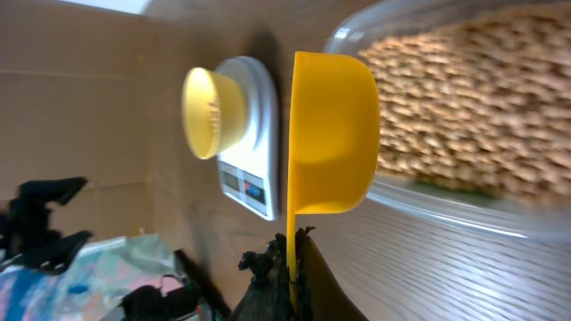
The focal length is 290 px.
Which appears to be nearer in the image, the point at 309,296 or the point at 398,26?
the point at 309,296

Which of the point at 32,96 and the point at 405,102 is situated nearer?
the point at 405,102

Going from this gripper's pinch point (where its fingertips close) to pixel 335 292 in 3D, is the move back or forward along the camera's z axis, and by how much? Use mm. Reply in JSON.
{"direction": "back", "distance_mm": 31}

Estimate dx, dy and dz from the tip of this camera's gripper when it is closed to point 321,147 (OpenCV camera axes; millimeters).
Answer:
(13, -39, 0)

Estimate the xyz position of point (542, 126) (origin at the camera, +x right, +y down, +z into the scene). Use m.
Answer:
(0.121, -0.015, 0.134)

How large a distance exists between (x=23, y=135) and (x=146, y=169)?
37.6 cm

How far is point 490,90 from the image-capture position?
148mm

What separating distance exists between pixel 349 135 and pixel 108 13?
3.815 feet

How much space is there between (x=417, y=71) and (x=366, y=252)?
18.2 cm

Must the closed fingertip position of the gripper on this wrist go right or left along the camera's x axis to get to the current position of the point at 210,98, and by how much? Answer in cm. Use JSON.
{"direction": "left", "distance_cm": 10.7}

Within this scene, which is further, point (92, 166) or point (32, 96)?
point (92, 166)

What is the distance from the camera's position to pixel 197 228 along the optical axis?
0.696m

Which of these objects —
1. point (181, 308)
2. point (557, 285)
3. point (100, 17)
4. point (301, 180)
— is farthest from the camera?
point (100, 17)

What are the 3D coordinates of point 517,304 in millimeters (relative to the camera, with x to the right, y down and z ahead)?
(152, 94, 186)

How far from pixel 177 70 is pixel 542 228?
73.7 cm

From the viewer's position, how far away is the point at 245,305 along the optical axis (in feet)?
0.202

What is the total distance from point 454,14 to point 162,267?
1325mm

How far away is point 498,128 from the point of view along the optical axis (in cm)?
14.7

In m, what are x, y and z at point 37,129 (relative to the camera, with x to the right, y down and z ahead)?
(-0.775, -0.093, 0.907)

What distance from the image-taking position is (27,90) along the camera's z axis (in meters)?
0.879

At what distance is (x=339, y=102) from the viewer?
9.8 centimetres

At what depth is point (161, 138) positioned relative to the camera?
0.887 m

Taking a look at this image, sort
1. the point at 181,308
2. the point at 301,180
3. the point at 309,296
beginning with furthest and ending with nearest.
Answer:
the point at 181,308 → the point at 301,180 → the point at 309,296

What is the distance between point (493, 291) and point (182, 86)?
2.225 feet

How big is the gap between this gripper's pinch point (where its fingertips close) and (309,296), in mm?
33

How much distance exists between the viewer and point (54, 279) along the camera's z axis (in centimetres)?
99.0

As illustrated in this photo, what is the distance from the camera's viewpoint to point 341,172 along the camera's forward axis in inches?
3.85
